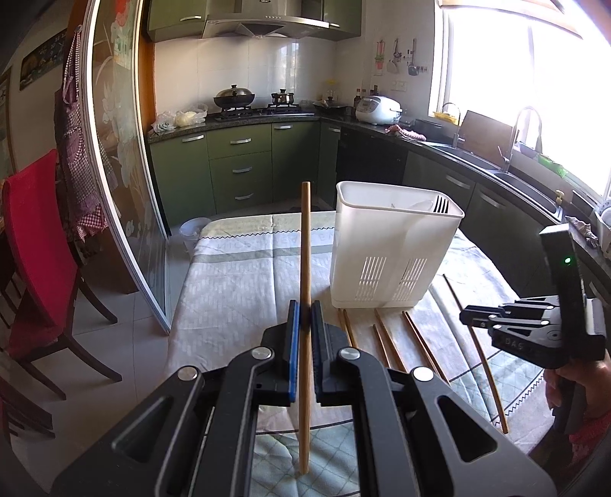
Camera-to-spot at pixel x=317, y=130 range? Estimated at 168 cm.
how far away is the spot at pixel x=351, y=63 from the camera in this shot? Estimated at 167 cm.
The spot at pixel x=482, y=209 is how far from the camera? Roughly 74 cm from the viewpoint.
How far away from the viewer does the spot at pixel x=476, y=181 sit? Around 73 cm.
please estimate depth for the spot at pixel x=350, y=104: Around 186 cm.
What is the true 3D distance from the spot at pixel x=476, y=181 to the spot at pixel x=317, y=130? Best guess: 129 cm.
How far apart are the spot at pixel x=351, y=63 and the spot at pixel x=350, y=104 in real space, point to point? Around 45 cm, point to point.
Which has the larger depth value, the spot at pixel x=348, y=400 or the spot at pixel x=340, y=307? The spot at pixel x=340, y=307 sits farther back.
